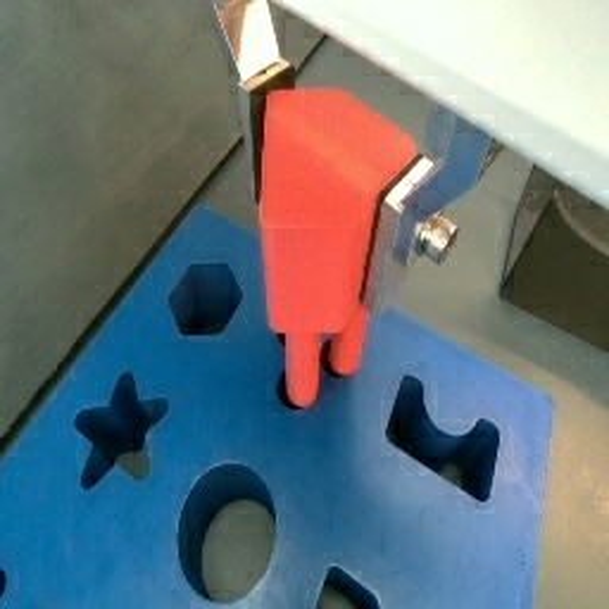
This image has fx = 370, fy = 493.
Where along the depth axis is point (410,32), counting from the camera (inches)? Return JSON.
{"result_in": 2.9}
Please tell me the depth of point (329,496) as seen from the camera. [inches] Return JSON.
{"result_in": 6.7}
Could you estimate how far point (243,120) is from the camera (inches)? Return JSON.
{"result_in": 5.6}
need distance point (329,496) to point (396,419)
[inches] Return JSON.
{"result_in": 2.6}
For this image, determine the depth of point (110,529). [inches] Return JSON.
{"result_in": 6.5}
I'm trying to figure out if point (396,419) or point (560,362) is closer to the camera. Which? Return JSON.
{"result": "point (396,419)"}
